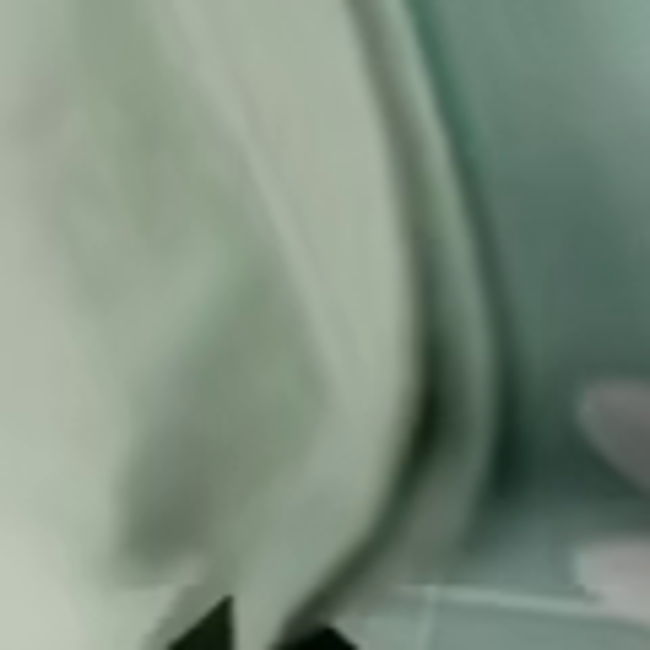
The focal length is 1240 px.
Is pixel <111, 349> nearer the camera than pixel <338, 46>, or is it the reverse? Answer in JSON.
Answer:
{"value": "pixel <338, 46>"}
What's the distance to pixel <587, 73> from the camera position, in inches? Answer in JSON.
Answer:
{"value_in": 4.4}
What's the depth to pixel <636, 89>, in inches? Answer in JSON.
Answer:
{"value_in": 4.4}
